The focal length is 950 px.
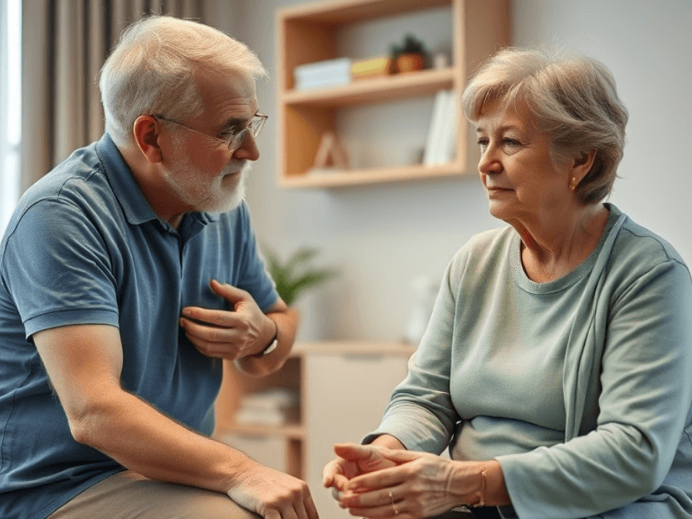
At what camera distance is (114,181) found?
173 cm

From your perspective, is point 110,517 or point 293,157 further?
point 293,157

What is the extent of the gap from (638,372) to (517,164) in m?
0.40

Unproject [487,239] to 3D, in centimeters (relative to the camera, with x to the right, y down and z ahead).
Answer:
(26, -4, 178)

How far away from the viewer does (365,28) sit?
431 centimetres

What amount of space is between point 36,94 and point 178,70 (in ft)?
8.71

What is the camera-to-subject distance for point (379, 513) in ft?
4.67

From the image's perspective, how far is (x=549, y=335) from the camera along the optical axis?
5.11ft

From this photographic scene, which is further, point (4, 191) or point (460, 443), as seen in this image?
point (4, 191)

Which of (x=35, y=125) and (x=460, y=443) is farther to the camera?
(x=35, y=125)

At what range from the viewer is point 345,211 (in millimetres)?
4418

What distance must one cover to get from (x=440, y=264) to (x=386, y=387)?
624mm

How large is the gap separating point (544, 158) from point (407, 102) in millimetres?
2635

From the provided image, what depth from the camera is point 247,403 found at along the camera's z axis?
431 centimetres

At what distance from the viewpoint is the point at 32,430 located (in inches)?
63.4

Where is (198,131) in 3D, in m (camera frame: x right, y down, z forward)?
(-0.27, -0.24, 1.75)

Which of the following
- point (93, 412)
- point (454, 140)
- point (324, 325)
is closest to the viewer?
point (93, 412)

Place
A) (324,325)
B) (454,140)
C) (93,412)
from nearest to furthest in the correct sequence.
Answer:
(93,412), (454,140), (324,325)

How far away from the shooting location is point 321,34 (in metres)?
4.37

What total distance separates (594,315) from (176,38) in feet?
2.92

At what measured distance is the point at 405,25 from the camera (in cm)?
415

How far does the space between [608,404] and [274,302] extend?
35.6 inches

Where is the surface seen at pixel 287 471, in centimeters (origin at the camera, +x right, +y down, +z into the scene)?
(-25, 93, 414)
